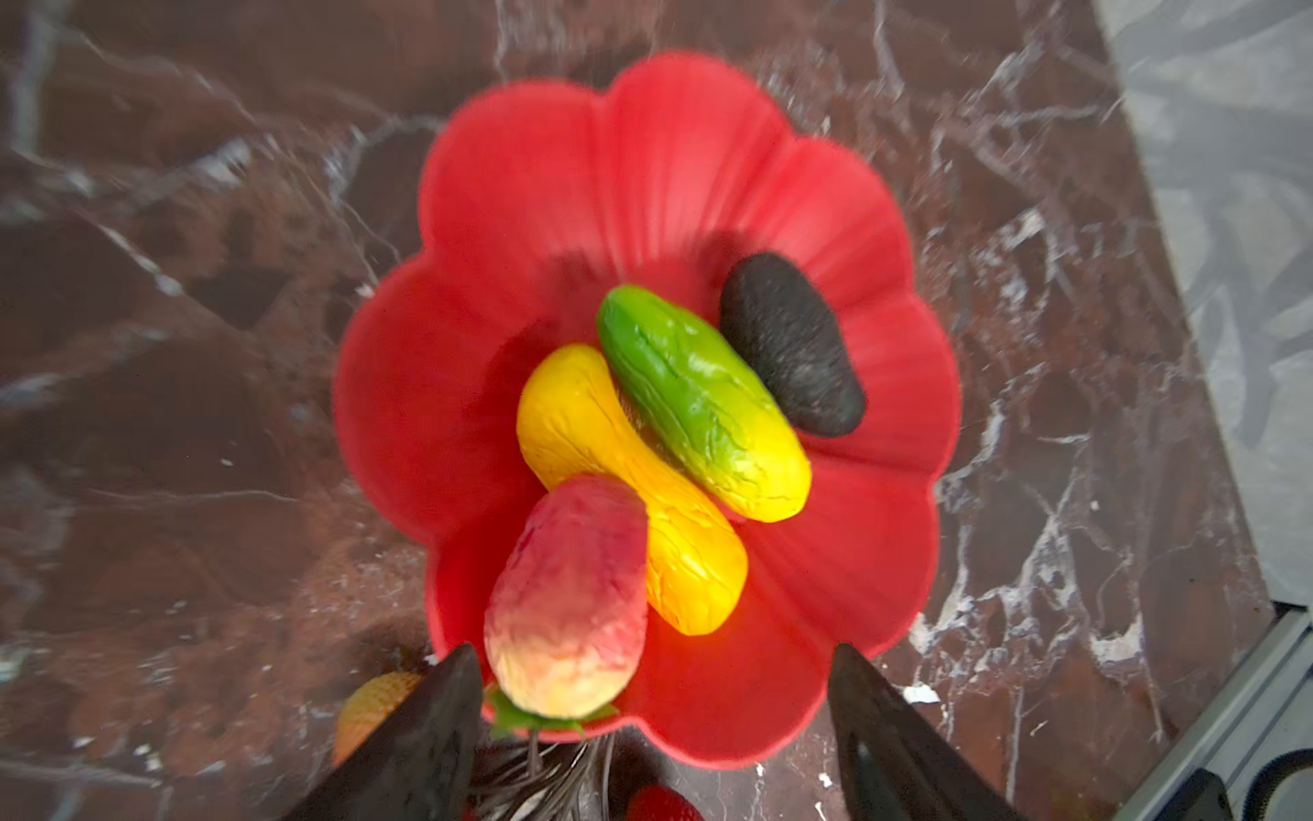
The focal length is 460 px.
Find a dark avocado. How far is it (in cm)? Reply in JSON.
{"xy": [777, 317], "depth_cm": 19.6}
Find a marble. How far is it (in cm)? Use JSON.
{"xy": [216, 144], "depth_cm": 17.4}
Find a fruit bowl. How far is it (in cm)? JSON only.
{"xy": [581, 192], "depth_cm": 19.2}
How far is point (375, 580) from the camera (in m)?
0.179
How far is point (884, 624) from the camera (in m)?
0.199
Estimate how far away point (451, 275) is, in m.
0.158
